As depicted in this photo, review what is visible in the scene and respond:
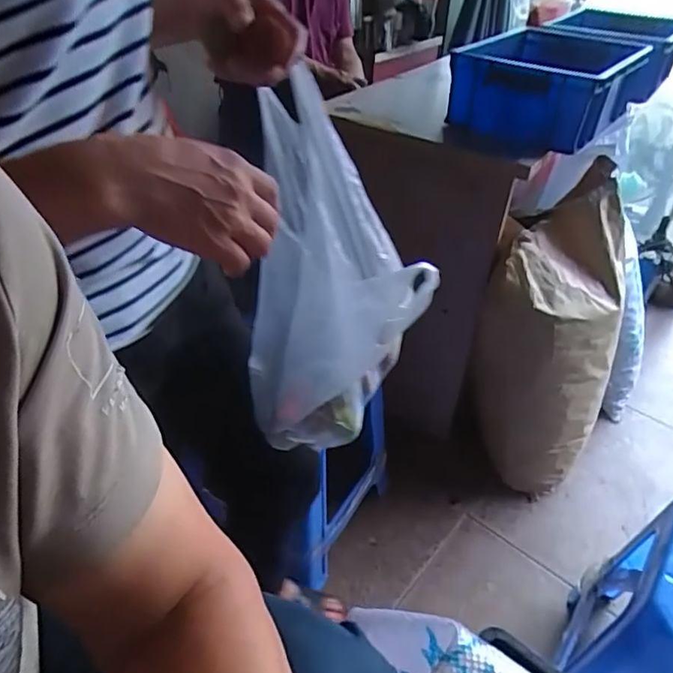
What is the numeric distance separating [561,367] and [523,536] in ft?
1.329

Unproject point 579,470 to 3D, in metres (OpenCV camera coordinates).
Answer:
(0.590, 0.324, 1.324)

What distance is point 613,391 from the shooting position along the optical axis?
4.771ft

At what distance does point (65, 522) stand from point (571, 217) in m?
1.112

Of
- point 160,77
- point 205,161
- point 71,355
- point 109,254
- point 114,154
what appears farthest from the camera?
point 160,77

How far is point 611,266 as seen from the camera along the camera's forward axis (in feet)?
3.713

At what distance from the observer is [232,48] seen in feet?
1.436

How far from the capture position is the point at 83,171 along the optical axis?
0.290 metres

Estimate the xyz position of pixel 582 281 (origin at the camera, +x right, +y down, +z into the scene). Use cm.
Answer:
(49.3, -10.9, 109.3)

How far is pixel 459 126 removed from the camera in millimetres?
1003

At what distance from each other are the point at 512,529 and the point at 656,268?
40.14 inches

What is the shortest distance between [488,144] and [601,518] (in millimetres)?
891

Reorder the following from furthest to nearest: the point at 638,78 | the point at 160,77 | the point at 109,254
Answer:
the point at 638,78
the point at 160,77
the point at 109,254

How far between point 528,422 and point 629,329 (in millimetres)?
422

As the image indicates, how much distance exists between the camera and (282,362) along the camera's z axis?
1.915 feet

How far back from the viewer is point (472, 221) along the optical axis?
103.7 cm

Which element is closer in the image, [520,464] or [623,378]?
[520,464]

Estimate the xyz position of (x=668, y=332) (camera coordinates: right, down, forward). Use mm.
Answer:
(1110, -12, 1826)

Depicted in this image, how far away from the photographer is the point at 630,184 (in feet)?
6.811

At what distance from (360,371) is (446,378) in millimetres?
757

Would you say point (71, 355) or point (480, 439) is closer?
point (71, 355)

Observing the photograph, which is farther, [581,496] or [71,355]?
[581,496]

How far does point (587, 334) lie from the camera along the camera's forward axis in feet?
3.594
